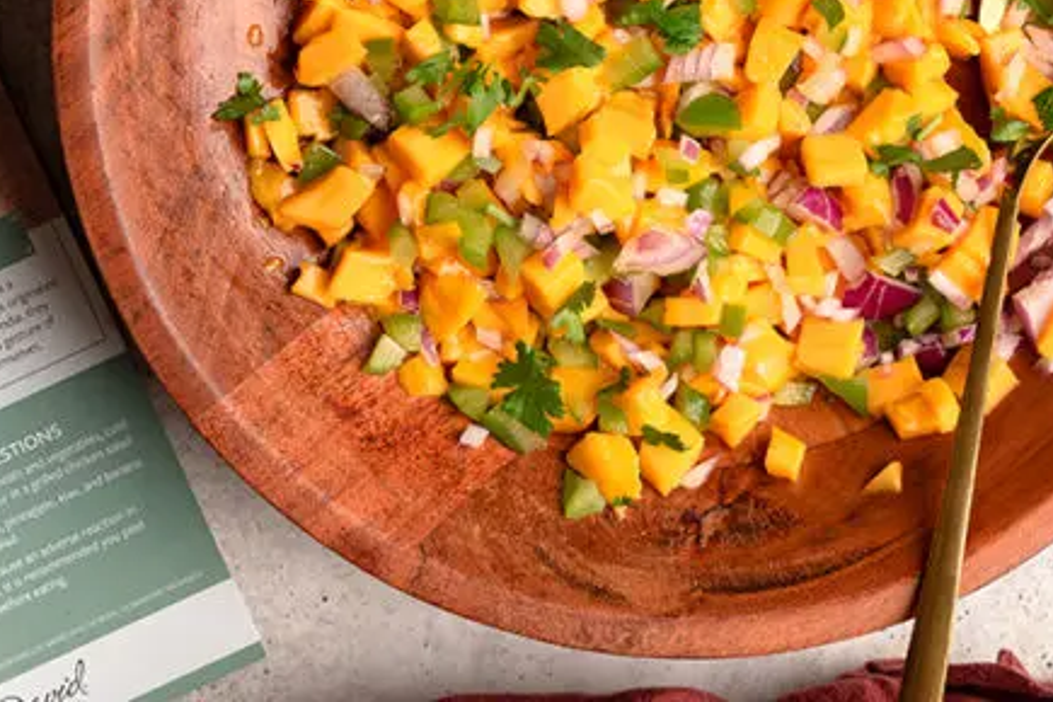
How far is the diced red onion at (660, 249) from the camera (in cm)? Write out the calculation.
Edges: (620, 249), (703, 256)
Real size ≈ 2.1 cm
Size in pixels = √((703 − 620)² + (256 − 249)²) = 83 px
Focal length ≈ 4600 px
Distance = focal length × real size ÷ size in pixels = 4600 × 2.1 ÷ 83 = 116.4 cm
